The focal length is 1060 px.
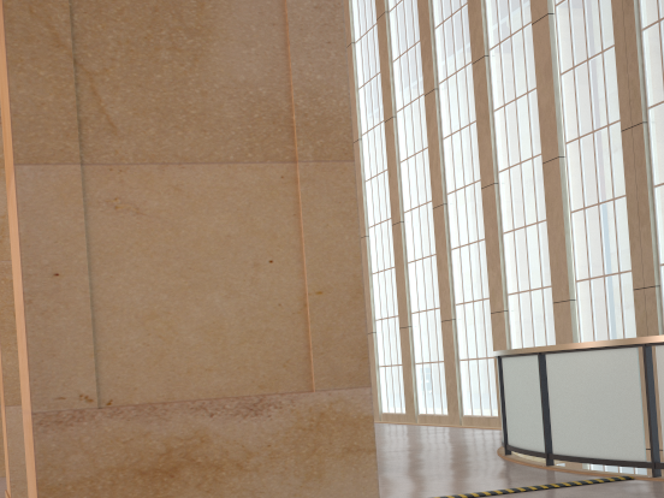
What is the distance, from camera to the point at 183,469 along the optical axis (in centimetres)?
898

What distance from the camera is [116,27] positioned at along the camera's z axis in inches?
368

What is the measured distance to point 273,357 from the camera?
9.41 metres

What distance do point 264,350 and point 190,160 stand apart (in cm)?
178

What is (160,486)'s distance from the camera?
8.89 m

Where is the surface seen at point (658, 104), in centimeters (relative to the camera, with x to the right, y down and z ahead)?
(683, -300, 2301)

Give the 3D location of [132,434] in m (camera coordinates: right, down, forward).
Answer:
(-1.69, 1.57, 8.88)

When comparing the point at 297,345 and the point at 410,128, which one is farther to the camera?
the point at 410,128

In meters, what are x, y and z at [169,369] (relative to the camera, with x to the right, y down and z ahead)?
(-1.41, 1.04, 9.09)

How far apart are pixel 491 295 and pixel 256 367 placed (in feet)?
69.3

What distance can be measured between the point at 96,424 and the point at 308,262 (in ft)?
7.74

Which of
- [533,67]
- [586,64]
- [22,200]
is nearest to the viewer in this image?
[22,200]

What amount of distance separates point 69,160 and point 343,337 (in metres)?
2.84

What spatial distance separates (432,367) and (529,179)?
8311 mm

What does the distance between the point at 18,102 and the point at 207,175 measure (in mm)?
1685

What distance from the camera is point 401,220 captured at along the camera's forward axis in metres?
35.7

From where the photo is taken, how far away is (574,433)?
14618 mm

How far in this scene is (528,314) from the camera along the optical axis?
28.2m

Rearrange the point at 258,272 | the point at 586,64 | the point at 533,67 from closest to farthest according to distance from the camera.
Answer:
the point at 258,272
the point at 586,64
the point at 533,67

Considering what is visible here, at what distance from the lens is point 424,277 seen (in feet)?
113

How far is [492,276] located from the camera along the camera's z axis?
2977 cm

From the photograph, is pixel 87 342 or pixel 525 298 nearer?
pixel 87 342

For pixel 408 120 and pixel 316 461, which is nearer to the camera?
pixel 316 461
